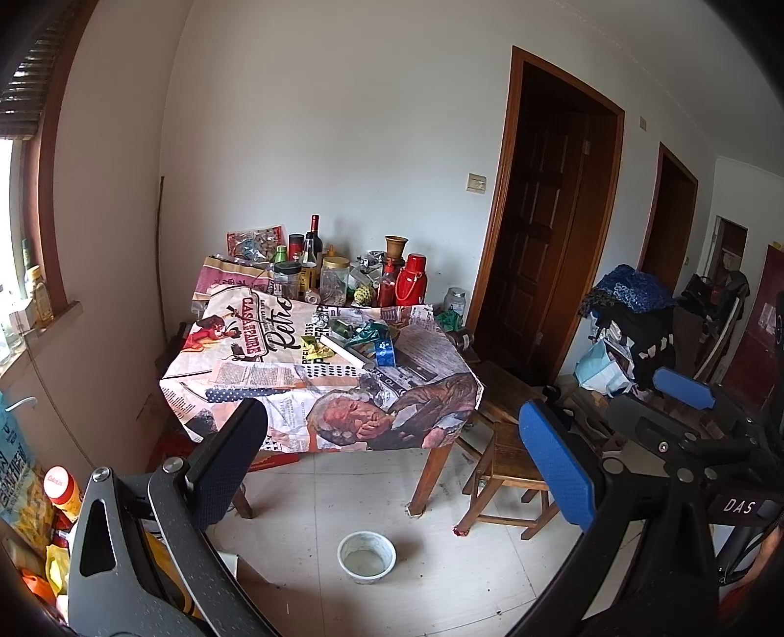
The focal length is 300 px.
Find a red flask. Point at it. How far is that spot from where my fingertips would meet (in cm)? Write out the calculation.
Where the fingertips would meet: at (392, 394), depth: about 13.1 cm
Red flask: at (412, 280), depth: about 100.8 cm
Ahead = object depth - fingertip depth = 100.8 - 13.1 = 87.7 cm
Right of the fingertips: about 6.6 cm
Down from the fingertips: about -15.5 cm
Total distance = sqrt(ahead^2 + right^2 + down^2) = sqrt(87.7^2 + 6.6^2 + (-15.5)^2) = 89.3 cm
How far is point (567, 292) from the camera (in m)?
1.789
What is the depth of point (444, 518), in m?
1.037
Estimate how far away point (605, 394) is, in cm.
132.0
